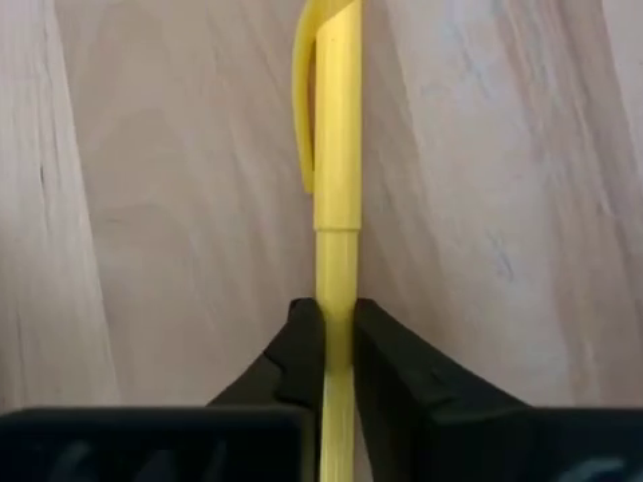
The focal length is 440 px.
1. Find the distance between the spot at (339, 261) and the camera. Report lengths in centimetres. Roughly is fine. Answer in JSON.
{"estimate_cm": 10}
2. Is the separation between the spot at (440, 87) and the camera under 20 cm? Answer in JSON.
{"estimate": true}
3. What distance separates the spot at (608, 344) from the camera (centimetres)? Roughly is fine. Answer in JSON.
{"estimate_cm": 10}
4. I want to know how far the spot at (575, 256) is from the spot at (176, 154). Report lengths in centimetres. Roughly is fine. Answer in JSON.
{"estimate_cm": 10}
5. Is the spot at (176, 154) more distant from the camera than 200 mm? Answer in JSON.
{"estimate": false}
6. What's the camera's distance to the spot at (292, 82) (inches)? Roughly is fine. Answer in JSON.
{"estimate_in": 4}
